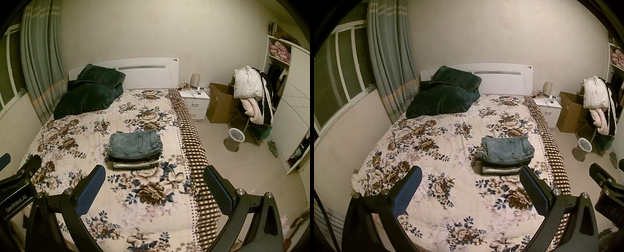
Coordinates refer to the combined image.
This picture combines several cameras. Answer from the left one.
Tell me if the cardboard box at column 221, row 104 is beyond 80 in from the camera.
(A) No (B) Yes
A
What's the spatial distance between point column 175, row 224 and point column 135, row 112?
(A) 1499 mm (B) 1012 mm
B
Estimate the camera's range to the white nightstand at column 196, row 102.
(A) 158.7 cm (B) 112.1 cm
A
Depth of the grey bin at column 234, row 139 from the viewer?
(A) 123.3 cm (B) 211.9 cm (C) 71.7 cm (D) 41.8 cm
A
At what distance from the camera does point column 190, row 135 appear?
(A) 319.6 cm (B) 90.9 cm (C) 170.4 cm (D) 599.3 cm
B
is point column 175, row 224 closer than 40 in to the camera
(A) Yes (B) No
A
